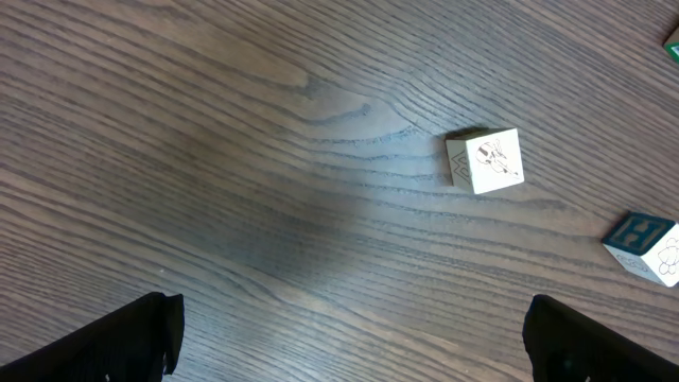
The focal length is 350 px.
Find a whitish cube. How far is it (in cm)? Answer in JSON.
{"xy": [486, 160], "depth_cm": 18.8}
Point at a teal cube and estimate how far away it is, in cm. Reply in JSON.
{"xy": [644, 244], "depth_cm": 21.4}
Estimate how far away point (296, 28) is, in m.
0.197
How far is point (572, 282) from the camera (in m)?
0.239
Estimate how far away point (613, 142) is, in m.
0.226
